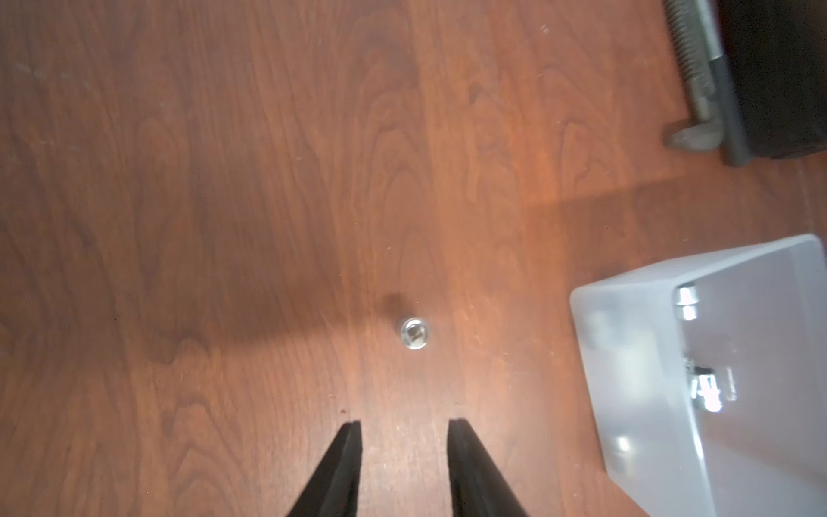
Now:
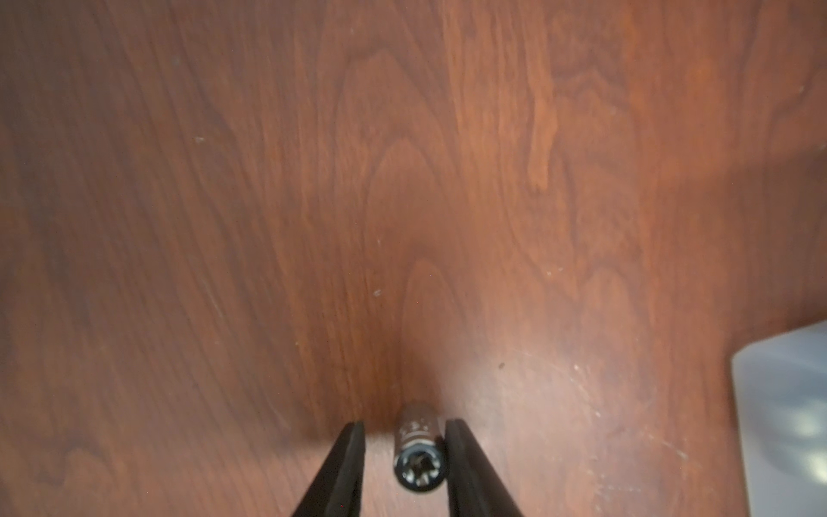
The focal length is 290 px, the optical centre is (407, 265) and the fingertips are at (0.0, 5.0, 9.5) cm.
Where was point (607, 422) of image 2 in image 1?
[511, 332]
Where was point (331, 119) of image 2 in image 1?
[369, 157]
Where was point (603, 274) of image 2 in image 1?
[504, 247]
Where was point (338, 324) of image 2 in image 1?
[365, 265]
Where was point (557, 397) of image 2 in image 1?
[484, 316]
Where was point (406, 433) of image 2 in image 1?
[405, 326]
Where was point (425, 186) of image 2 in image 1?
[416, 195]
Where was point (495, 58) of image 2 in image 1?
[450, 138]
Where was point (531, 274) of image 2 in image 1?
[469, 245]
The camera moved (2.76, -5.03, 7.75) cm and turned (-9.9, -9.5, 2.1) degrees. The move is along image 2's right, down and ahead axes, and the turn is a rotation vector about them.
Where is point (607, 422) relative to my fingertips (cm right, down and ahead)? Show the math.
In image 1: (511, 332)
Lens distortion: small
With the camera's turn undone = (511, 332) rotated by (9.9, 9.5, -2.1) degrees = (568, 279)
Parallax in y = 279 - 422 = -143 px
Pixels from centre = 279 - 265 = 14 px
Depth = (focal length * move down - pixels from centre * move ahead) / parallax = (290 * (-5.03) - 14 * 7.75) / (-143) = (-1458.7 - 108.5) / (-143) = -1567.2 / (-143) = 11.0 cm
Right of the camera ~ 7.6 cm
Down from the camera ~ 5.6 cm
From the fingertips = (right, down, depth) - fingertips = (7.6, 5.6, 11.0) - (0.0, 5.0, 9.5) = (7.6, 0.6, 1.5) cm
Is that point where the fingertips would close? no
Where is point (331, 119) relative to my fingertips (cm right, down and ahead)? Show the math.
In image 1: (369, 157)
Lens distortion: small
With the camera's turn undone = (369, 157) rotated by (9.9, 9.5, -2.1) degrees = (411, 97)
Parallax in x = 411 - 331 = 80 px
Pixels from centre = 411 - 407 = 4 px
Depth = (focal length * move right - pixels from centre * move ahead) / parallax = (290 * 2.76 - 4 * 7.75) / 80 = (800.4 - 31) / 80 = 769.4 / 80 = 9.6 cm
Right of the camera ~ -2.5 cm
Down from the camera ~ -4.5 cm
From the fingertips = (right, down, depth) - fingertips = (-2.5, -4.5, 9.6) - (0.0, 5.0, 9.5) = (-2.5, -9.5, 0.1) cm
Is that point where the fingertips would close? no
